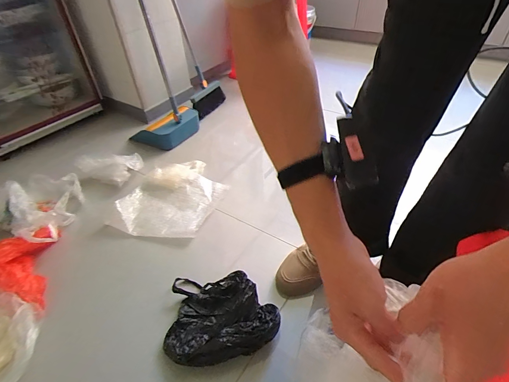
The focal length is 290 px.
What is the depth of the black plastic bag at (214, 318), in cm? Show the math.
Edge pixels: (166, 332), (278, 332)
True size ≈ 25.0 cm
Size in pixels = 278 - 166 = 112 px
Distance = focal length * true size / size in pixels = 290 * 25.0 / 112 = 64.7 cm
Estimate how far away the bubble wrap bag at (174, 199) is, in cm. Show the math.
Edge pixels: (106, 223), (227, 187)
True size ≈ 42.7 cm
Size in pixels = sqrt((227 - 106)^2 + (223 - 187)^2) = 126 px
Distance = focal length * true size / size in pixels = 290 * 42.7 / 126 = 98.3 cm
